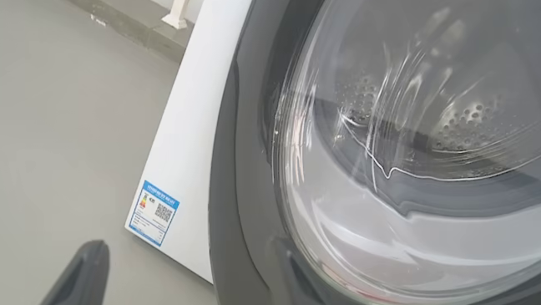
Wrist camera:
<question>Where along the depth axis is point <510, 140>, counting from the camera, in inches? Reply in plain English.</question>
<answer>Looking through the camera, point <510, 140> is about 19.8 inches away.</answer>
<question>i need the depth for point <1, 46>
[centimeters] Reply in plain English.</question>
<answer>Point <1, 46> appears at a camera distance of 92.3 centimeters.</answer>
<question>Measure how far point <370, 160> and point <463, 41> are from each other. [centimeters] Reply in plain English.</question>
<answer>Straight-line distance, point <370, 160> to point <463, 41>: 16.3 centimeters.</answer>
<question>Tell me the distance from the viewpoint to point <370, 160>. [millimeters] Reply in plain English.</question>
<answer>Point <370, 160> lies at roughly 548 millimeters from the camera.</answer>
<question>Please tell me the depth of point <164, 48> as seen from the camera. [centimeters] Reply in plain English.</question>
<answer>The distance between the lens and point <164, 48> is 121.8 centimeters.</answer>
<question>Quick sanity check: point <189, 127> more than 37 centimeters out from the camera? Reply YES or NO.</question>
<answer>YES</answer>
